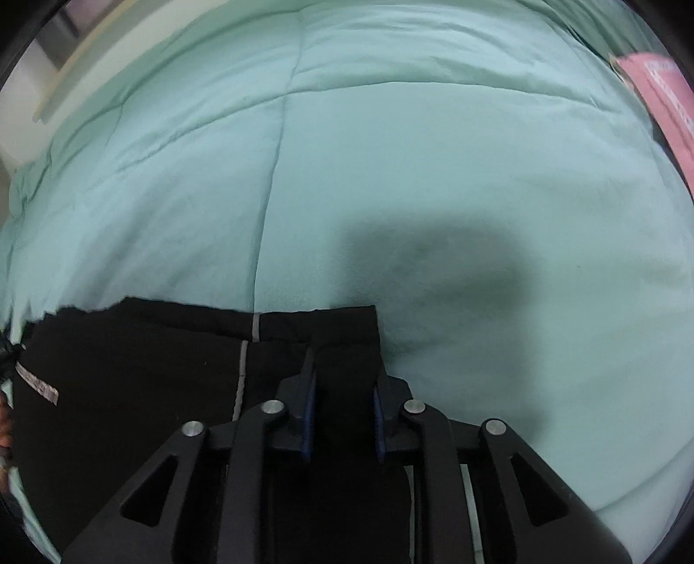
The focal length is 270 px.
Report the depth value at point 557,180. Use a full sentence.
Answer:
The estimated depth of point 557,180 from the camera is 13.3 cm.
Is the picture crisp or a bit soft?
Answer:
A bit soft and grainy
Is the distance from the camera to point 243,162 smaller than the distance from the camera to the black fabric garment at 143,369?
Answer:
no
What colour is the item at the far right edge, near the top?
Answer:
It is pink with some white on it.
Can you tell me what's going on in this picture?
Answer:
A two-fingered gripper is positioned at the edge of a black piece of fabric with light stripes, lying on a pale green quilted cover.
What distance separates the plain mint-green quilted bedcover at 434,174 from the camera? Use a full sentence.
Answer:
Seen from the camera, the plain mint-green quilted bedcover at 434,174 lies at a depth of 14.8 cm.
